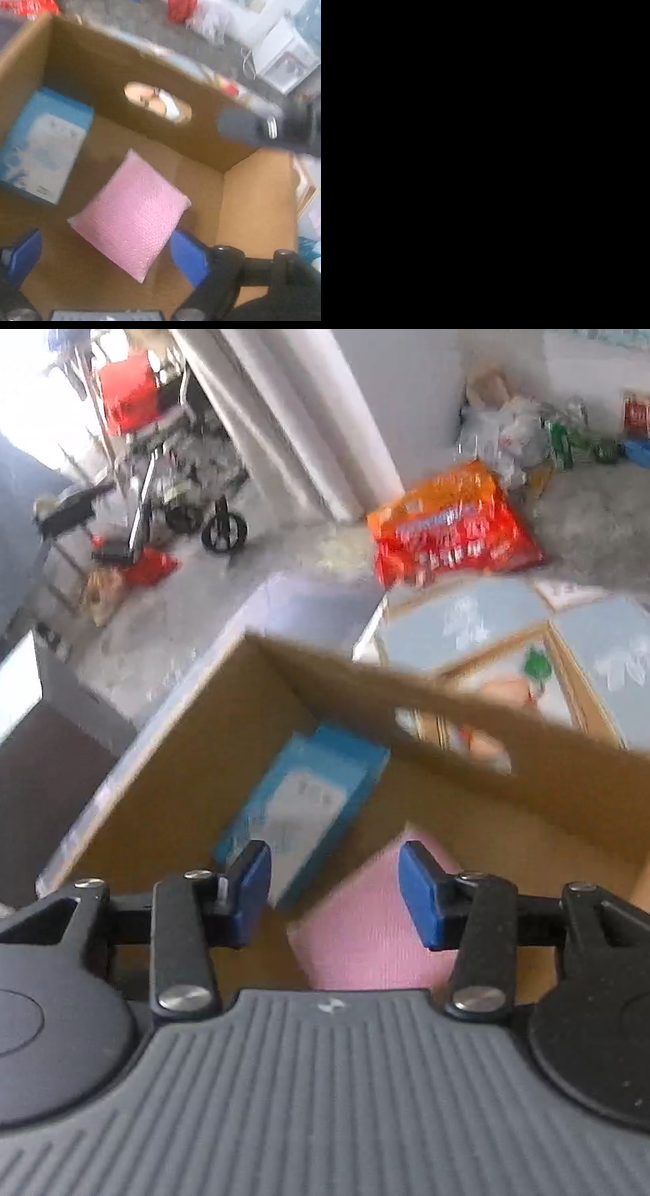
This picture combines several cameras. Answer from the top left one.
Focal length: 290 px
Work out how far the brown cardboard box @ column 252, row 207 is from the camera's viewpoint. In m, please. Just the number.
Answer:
0.305
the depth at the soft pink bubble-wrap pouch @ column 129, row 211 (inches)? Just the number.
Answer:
10.7
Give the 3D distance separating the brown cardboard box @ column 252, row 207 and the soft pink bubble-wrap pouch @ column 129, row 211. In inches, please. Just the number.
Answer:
5.4
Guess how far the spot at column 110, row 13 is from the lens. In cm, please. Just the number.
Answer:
127.2
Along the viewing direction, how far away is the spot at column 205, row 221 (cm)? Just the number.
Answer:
33.6
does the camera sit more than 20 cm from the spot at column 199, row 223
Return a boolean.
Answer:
true
